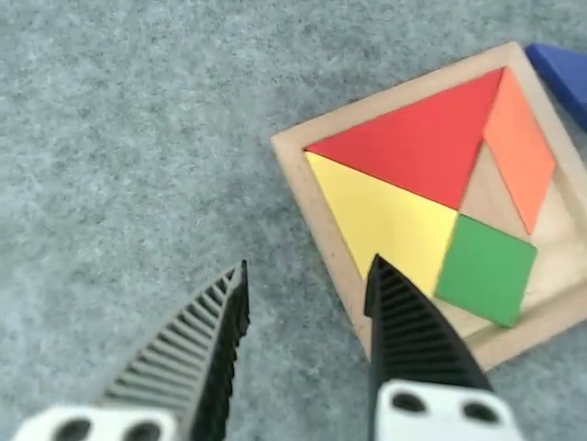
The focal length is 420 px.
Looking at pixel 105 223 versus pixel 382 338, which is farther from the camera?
pixel 105 223

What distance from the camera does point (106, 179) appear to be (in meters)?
0.163

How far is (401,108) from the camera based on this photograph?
0.549ft

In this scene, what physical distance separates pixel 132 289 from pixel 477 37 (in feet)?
0.579

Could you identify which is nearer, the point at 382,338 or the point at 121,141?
the point at 382,338

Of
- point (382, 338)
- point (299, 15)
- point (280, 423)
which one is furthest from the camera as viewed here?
point (299, 15)

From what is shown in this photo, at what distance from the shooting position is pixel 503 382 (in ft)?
0.530

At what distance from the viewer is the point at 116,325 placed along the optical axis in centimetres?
15.4

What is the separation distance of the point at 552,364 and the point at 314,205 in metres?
0.112

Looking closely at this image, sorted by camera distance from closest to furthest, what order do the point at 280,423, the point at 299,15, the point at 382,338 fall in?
the point at 382,338 → the point at 280,423 → the point at 299,15

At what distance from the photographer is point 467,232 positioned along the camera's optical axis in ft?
0.530

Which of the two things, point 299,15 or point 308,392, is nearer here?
point 308,392

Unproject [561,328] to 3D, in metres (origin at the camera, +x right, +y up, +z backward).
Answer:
(0.104, -0.042, -0.157)

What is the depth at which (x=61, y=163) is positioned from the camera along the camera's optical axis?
163 mm

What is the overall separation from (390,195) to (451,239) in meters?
0.029

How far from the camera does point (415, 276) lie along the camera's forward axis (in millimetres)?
159

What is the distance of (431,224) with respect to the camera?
0.530 ft

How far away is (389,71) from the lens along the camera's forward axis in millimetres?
177

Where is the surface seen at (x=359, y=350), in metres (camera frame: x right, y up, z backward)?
(0.029, -0.052, -0.162)

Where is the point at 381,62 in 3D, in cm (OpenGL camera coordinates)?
(4.1, 6.5, -17.8)

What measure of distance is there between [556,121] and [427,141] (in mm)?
54

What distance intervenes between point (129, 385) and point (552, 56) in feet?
0.638

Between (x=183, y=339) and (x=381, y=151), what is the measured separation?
0.107 m
